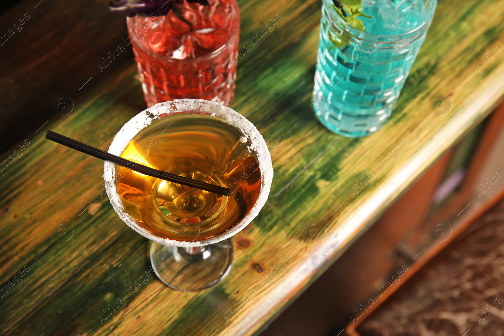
Looking through the camera, the black cocktail straw @ x=134, y=165 is about 49.2 cm away.
The z-distance from the camera to the martini glass @ x=182, y=206 is 55.8 cm.
In this image, the depth of the salted rim is roughly 52.3 cm.
The glass base @ x=191, y=265 sits 60.8 cm from the camera.
In this image, the depth of the spot at pixel x=55, y=84 is roughly 80.3 cm.
The spot at pixel x=368, y=18 is at a depth of 57.2 cm.
